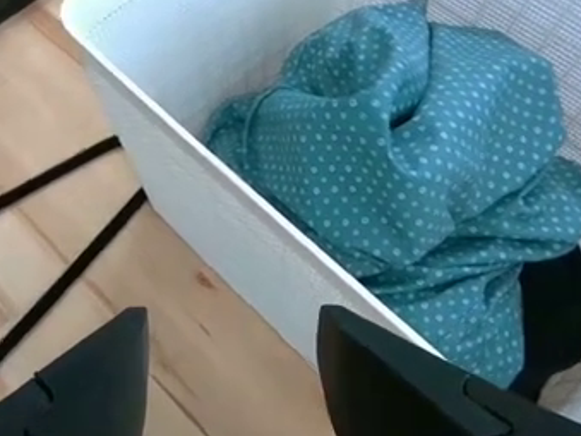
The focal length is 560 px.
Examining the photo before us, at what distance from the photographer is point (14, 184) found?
1.570ft

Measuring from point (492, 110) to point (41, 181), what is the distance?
36.8 centimetres

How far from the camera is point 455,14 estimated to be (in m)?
0.477

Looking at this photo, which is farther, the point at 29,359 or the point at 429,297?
the point at 29,359

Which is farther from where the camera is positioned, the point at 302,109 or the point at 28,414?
the point at 302,109

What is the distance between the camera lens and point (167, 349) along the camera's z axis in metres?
0.426

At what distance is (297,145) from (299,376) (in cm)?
19.5

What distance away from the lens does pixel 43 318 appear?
426 millimetres

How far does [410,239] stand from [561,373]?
17.4cm

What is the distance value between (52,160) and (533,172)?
38.9 cm

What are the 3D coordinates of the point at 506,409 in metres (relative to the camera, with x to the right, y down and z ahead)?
(0.025, 0.023, 0.071)

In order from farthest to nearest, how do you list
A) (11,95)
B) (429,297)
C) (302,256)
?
(11,95), (429,297), (302,256)

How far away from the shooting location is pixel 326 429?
411mm

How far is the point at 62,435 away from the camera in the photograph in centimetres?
5.6

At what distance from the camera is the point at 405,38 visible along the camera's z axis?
1.166ft

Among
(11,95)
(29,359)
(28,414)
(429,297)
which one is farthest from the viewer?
(11,95)

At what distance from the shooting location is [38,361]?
1.344 ft

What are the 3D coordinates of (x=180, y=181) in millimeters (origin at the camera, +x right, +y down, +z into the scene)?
(-67, -22, 333)

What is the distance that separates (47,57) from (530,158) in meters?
0.454

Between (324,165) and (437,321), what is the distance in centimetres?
10.9

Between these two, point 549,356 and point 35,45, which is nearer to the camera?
point 549,356

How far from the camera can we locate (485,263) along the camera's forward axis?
346 millimetres

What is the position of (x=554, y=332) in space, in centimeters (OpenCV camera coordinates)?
(16.6, 7.4, 38.6)
